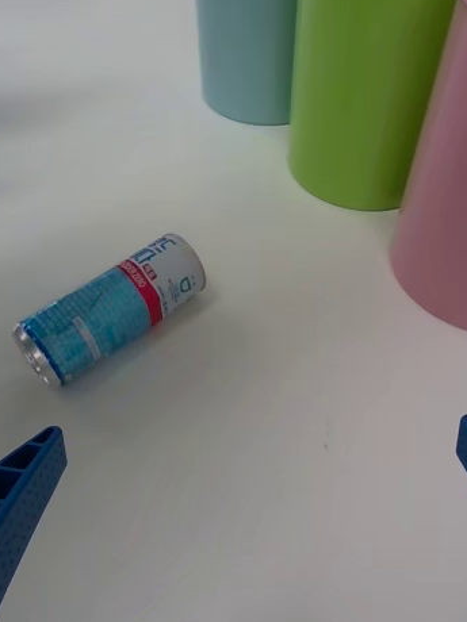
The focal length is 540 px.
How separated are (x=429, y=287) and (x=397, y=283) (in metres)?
0.04

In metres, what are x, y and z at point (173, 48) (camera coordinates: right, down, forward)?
(-0.080, -0.354, 0.702)

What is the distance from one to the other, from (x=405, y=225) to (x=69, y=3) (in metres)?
0.67

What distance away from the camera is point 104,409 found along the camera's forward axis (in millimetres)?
366

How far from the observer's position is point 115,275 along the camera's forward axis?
373 mm

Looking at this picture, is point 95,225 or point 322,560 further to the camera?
point 95,225

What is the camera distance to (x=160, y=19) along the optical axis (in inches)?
29.94

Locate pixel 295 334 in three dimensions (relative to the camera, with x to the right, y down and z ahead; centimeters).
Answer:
(4.7, 1.8, 40.5)

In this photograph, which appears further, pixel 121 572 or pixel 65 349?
pixel 65 349

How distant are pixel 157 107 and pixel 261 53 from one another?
14.5 centimetres

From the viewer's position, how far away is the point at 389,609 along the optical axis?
290 mm

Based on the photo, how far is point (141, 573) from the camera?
0.30 m

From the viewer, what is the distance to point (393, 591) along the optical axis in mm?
295

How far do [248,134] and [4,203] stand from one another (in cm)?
25.9

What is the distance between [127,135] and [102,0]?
37.9cm

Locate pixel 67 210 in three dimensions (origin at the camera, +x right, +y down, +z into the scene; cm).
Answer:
(-15.3, -9.3, 49.2)

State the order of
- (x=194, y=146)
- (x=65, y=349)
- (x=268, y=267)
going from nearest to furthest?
(x=65, y=349) < (x=268, y=267) < (x=194, y=146)

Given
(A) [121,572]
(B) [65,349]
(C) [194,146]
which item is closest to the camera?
(A) [121,572]

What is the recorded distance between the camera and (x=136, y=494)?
0.33 metres

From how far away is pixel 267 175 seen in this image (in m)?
0.53

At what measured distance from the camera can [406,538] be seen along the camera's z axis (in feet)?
1.02

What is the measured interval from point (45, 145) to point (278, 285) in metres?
0.30

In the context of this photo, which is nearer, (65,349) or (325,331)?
(65,349)
